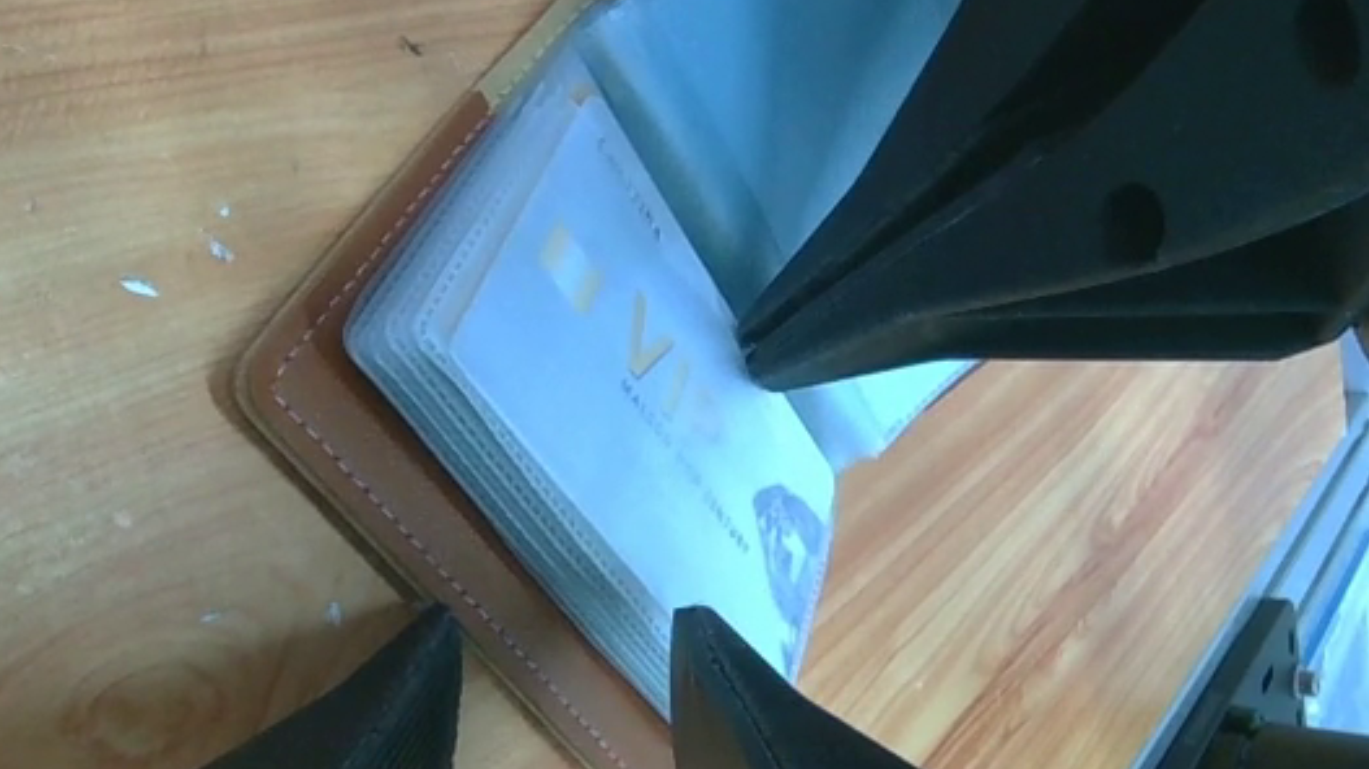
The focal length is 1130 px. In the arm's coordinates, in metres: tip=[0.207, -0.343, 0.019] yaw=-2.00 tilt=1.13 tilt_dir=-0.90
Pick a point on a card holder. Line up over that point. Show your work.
Card holder: pixel (333, 427)
Where the gripper would land: (516, 625)
Offset right in the image: about -0.030 m
Offset up in the image: about 0.025 m
Image right, in the arm's axes = (cos(yaw), sin(yaw)) = (cos(-2.00), sin(-2.00)) = (-0.416, -0.909)
Image up, in the arm's axes = (-sin(yaw), cos(yaw)) = (0.909, -0.416)
Move = offset right * image right + offset up * image up = -0.030 * (-0.416, -0.909) + 0.025 * (0.909, -0.416) = (0.035, 0.017) m
New position = tip + move = (0.207, -0.343) + (0.035, 0.017) = (0.242, -0.326) m
Distance to move = sqrt(0.035^2 + 0.017^2) = 0.039 m
Lined up to begin with (within 0.02 m)? 0.039 >= 0.02, so no
